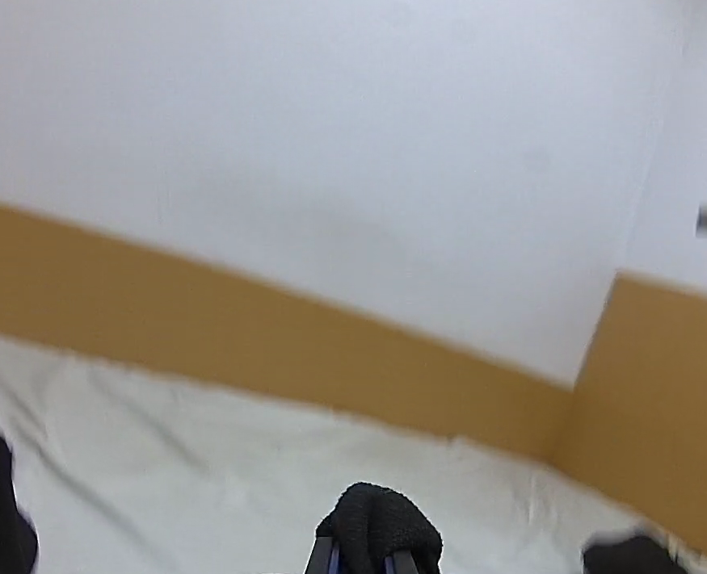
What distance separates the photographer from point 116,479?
1.963ft

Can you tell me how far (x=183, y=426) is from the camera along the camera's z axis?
839mm

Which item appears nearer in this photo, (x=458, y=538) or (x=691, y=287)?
(x=458, y=538)

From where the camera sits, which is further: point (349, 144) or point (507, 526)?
point (349, 144)

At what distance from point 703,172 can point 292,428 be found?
1207mm

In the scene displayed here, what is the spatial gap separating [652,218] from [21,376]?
1.488 m

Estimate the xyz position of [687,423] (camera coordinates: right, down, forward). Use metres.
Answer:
(0.738, 0.275, 1.152)

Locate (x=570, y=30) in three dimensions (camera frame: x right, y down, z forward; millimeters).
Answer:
(530, -667, 1345)

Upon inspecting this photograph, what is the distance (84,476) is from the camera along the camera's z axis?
0.569m

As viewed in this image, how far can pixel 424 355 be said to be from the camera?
1.304 m

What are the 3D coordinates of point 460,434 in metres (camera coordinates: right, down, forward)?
(0.253, 0.345, 1.371)

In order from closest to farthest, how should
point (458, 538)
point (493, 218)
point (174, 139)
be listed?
point (458, 538) → point (174, 139) → point (493, 218)

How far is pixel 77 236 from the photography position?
38.66 inches

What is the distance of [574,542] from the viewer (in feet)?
2.970

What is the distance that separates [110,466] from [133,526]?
0.130 metres

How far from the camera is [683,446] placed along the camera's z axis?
113.9 centimetres

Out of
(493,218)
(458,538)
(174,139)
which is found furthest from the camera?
(493,218)

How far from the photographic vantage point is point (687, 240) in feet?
4.391

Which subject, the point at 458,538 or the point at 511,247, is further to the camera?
the point at 511,247

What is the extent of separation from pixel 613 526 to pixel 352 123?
3.163ft

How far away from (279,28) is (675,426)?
1.177 meters

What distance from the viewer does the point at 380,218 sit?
1.228m

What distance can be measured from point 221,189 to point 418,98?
45.2cm
